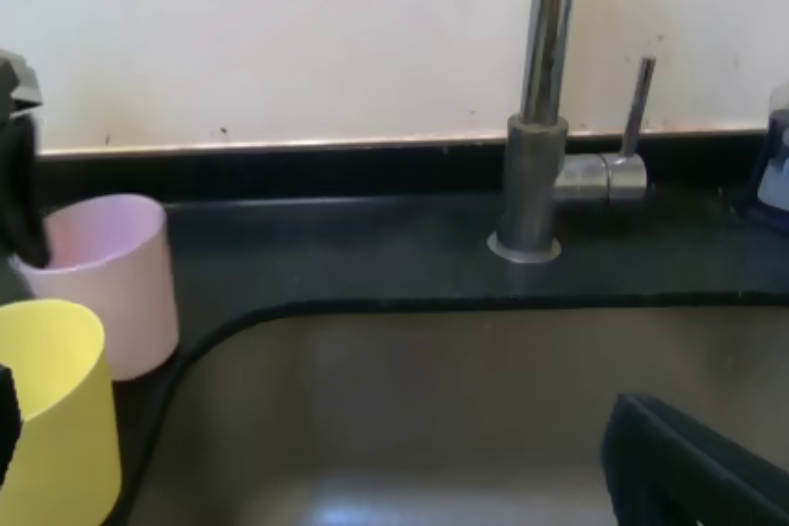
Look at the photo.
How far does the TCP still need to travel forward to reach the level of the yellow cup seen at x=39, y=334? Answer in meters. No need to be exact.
I'd say 0.13 m.

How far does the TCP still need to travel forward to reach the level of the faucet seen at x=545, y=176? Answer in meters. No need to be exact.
I'd say 0.27 m.

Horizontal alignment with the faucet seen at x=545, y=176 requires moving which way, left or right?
From what I can see, right.

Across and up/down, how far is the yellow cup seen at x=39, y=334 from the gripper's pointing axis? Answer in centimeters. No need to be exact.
It's 12 cm left and 10 cm down in the gripper's frame.

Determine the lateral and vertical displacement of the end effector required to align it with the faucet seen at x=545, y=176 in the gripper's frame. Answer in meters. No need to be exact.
The in-plane displacement from the gripper axis to the faucet seen at x=545, y=176 amounts to 0.14 m right and 0.09 m down.

